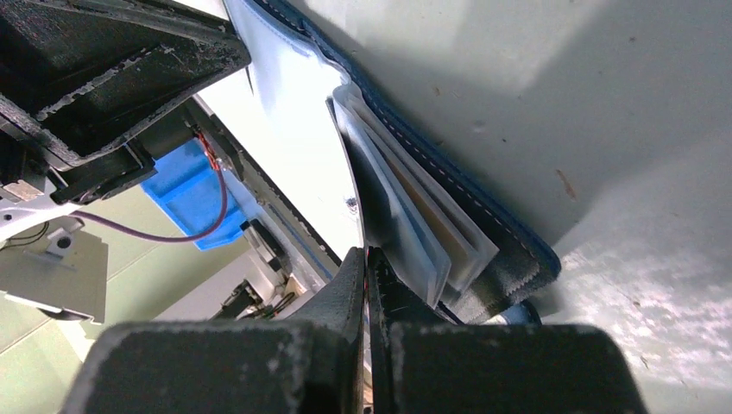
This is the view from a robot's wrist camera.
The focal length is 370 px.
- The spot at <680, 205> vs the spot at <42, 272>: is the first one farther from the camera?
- no
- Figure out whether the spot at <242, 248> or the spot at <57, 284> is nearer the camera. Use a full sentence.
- Weighing the spot at <57, 284> against the spot at <242, 248> for camera distance, the nearer is the spot at <57, 284>.
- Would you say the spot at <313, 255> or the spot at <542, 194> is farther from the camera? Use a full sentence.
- Out of the spot at <313, 255> and the spot at <542, 194>, the one further from the camera is the spot at <313, 255>.
